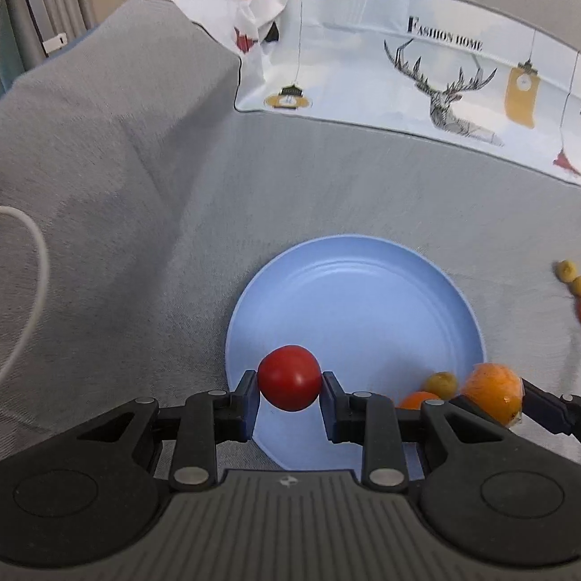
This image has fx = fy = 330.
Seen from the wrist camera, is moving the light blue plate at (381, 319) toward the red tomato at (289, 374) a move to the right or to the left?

left

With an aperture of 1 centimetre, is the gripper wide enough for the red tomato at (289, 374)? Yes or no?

no

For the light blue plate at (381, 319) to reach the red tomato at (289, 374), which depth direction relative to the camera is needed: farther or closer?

closer

